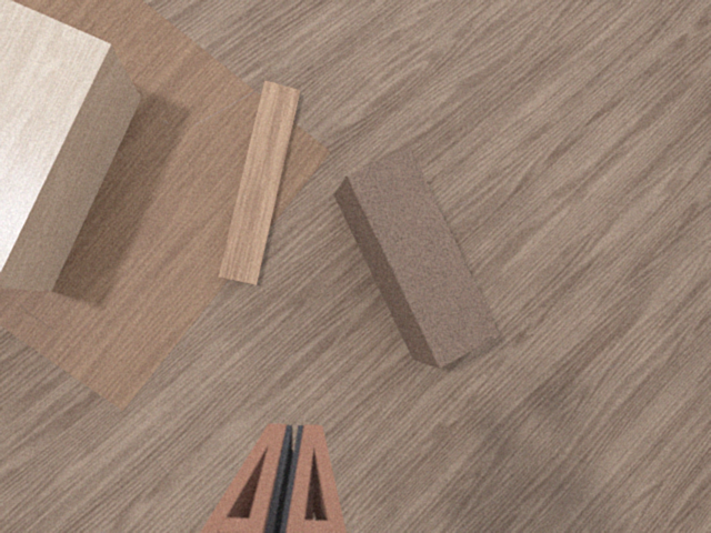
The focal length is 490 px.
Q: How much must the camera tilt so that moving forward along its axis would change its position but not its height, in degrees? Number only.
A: 78
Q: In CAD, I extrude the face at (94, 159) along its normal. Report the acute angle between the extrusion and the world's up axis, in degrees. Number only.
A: 90
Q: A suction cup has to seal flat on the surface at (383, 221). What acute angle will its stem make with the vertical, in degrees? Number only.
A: 0
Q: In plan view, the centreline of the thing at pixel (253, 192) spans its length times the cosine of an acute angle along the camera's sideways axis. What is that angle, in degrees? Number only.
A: 78
